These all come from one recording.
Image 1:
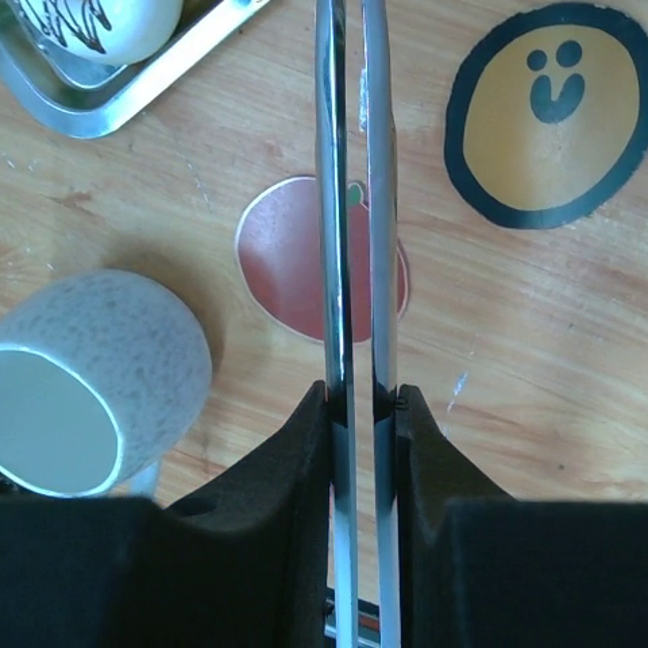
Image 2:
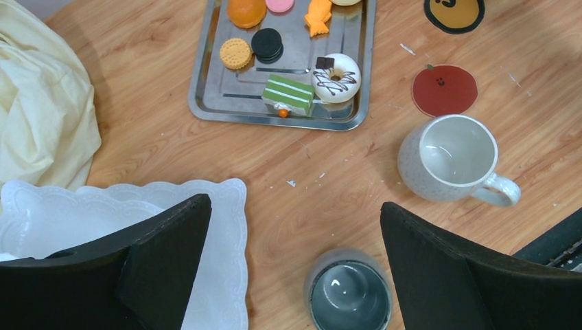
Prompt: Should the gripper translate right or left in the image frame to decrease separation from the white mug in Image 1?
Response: left

